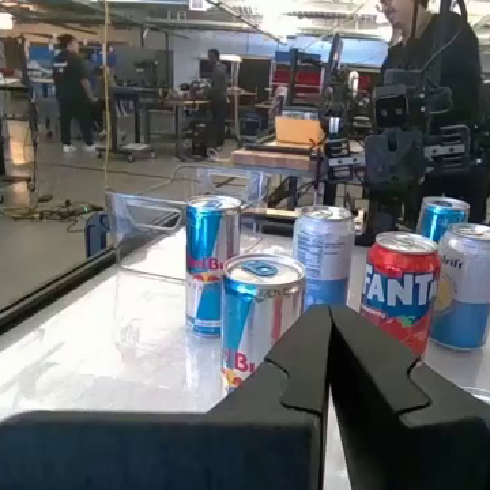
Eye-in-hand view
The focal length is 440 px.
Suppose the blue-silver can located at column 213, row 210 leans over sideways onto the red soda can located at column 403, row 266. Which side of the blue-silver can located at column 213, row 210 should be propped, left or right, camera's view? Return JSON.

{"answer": "right"}

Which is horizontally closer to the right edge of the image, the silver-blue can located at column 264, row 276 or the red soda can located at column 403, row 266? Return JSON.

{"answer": "the red soda can"}

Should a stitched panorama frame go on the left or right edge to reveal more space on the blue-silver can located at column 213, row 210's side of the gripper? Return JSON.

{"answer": "left"}

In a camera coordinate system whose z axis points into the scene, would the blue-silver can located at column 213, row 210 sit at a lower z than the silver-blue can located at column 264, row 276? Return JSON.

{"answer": "no"}

